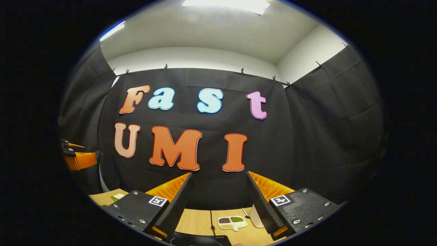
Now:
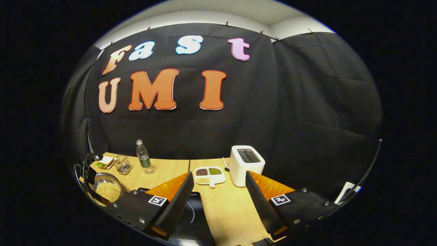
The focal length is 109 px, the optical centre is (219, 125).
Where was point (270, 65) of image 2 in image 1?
[285, 118]
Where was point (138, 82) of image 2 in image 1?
[160, 138]
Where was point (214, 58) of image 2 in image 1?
[235, 119]
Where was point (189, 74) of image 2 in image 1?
[212, 137]
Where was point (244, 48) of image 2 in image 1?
[261, 103]
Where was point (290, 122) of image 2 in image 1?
[304, 171]
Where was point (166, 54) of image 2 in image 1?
[188, 110]
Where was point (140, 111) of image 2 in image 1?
[162, 166]
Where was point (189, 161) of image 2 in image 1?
[210, 211]
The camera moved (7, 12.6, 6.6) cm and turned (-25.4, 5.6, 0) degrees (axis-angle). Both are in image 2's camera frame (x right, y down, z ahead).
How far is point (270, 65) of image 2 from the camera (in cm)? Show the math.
In image 1: (285, 118)
Lens distortion: too large to triangulate
Estimated depth ≈ 65.1 cm
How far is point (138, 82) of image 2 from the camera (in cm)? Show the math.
In image 1: (160, 138)
Lens distortion: too large to triangulate
Estimated depth ≈ 48.0 cm
